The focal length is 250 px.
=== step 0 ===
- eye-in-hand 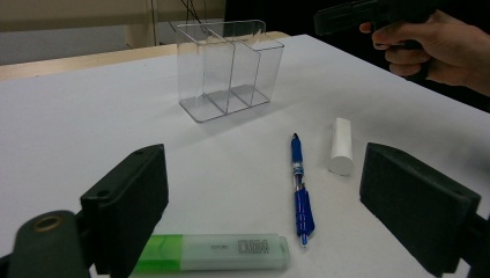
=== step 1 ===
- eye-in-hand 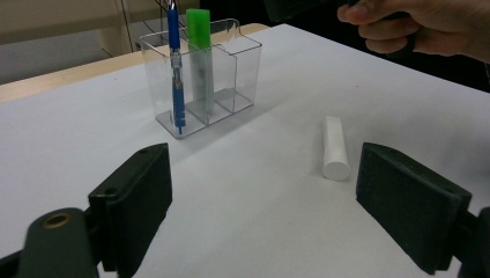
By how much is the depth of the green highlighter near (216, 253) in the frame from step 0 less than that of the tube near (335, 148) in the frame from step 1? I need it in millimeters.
86
